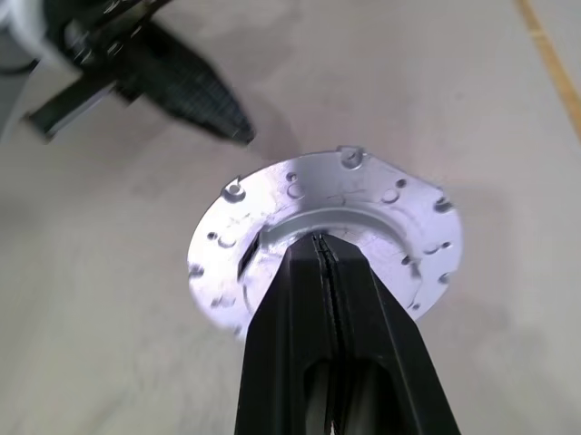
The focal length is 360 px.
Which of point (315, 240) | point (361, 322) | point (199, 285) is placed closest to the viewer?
point (361, 322)

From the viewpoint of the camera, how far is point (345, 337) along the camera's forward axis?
0.198 feet

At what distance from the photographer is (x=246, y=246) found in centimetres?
11.5

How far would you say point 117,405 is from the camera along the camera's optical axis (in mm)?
171

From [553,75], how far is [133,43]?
287mm

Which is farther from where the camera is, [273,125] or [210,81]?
[273,125]

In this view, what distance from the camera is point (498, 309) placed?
0.633 feet

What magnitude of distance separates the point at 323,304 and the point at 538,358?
0.18m

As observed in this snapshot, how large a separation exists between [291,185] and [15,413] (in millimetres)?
175

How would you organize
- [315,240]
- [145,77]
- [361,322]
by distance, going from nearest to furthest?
[361,322] < [315,240] < [145,77]

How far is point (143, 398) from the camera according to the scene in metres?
0.17

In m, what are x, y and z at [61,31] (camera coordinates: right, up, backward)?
(-0.097, 0.081, -0.153)

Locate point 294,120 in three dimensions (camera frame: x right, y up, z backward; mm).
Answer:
(6, 66, -241)

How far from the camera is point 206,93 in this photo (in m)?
0.17

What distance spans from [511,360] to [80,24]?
260 millimetres

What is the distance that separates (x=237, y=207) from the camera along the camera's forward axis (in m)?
0.11

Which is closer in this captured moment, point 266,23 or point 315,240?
point 315,240

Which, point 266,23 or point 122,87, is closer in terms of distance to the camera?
point 122,87

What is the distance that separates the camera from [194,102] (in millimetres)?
167

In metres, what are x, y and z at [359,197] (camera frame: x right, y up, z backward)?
(0.023, 0.006, -0.113)

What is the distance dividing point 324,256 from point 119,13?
0.15 metres

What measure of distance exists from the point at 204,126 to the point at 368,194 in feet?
0.31

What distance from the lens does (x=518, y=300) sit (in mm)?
195
